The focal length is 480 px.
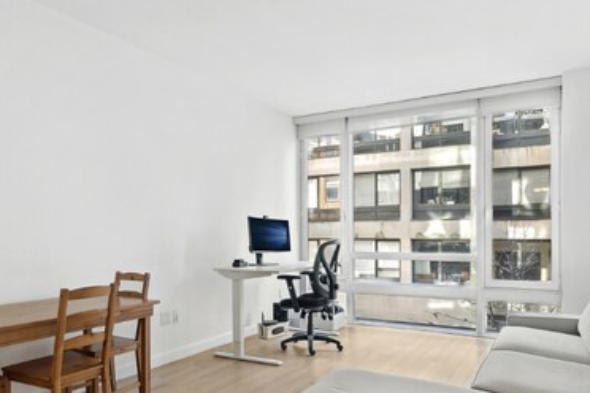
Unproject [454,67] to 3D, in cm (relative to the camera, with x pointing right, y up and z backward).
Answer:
(145, 116, -456)

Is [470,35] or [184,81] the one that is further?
[184,81]

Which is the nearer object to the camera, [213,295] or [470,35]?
[470,35]

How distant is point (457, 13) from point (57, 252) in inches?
128

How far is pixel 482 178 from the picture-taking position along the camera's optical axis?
5.29 metres

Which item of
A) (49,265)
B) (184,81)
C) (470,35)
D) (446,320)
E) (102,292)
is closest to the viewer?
(102,292)

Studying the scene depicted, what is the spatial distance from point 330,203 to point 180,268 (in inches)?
98.5

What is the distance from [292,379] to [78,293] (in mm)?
1933

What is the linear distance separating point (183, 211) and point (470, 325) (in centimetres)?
343

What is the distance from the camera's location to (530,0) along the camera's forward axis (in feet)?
10.9

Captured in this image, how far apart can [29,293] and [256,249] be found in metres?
2.13

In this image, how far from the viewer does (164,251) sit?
4.17 metres

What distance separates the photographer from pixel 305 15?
11.5 feet

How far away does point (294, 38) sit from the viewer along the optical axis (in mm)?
3897

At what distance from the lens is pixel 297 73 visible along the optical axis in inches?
185

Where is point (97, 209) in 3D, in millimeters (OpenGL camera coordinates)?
(-1500, -112, -3605)

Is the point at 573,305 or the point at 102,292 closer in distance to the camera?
the point at 102,292

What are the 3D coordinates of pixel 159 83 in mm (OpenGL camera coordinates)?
(-1182, 967, -4251)

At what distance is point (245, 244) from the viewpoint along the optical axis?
205 inches

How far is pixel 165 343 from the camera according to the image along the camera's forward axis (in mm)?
4101

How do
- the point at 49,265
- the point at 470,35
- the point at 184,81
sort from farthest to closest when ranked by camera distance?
1. the point at 184,81
2. the point at 470,35
3. the point at 49,265

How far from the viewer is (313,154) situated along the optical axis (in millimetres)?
6412

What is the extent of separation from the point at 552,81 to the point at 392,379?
13.0 feet
